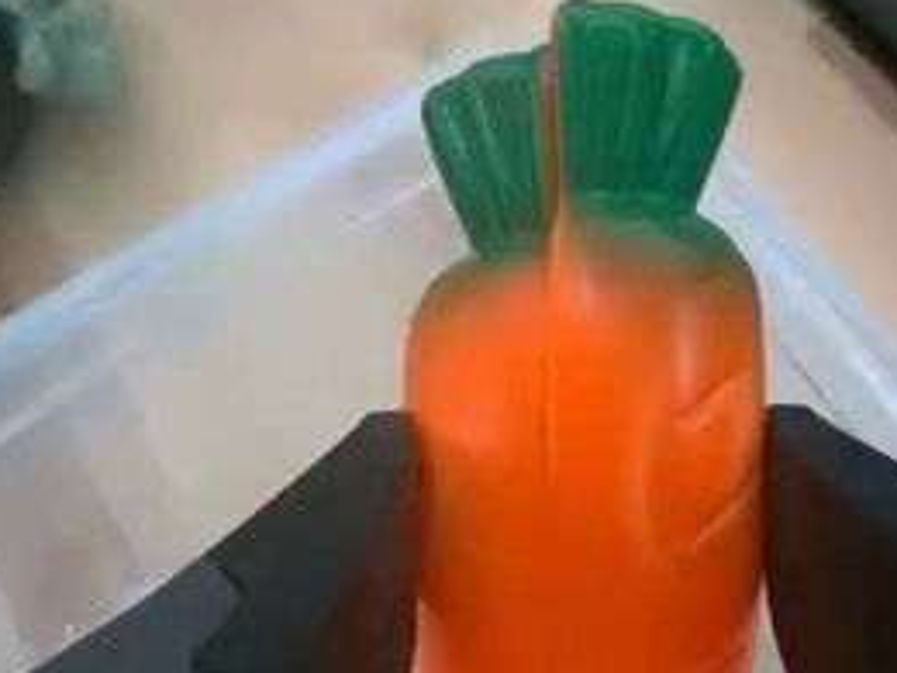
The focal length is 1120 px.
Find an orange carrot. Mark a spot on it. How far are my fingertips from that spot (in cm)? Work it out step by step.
Where the fingertips would meet: pixel (591, 447), depth ≈ 10.9 cm
Orange carrot: pixel (577, 443), depth ≈ 9.4 cm
Forward = object depth − fingertip depth = 9.4 − 10.9 = -1.5 cm
Right of the fingertips ≈ -0.3 cm
Down from the fingertips ≈ -0.3 cm
Distance = √(forward² + right² + down²) = √((-1.5)² + (-0.3)² + (-0.3)²) = 1.6 cm
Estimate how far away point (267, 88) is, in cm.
28.7
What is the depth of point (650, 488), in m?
0.093
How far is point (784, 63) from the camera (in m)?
0.263
